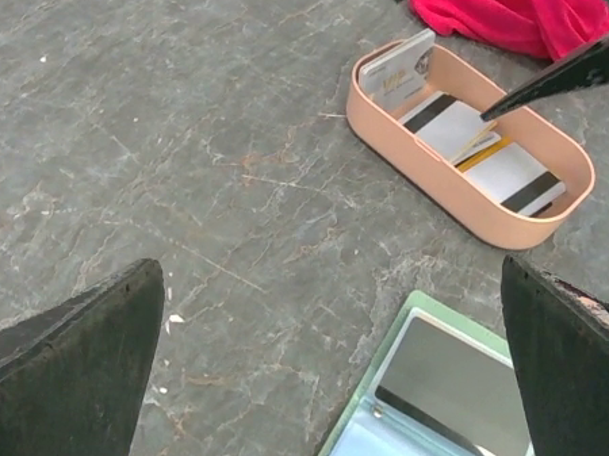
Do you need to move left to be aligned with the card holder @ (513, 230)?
Nope.
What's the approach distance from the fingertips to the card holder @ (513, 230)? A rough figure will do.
15 cm.
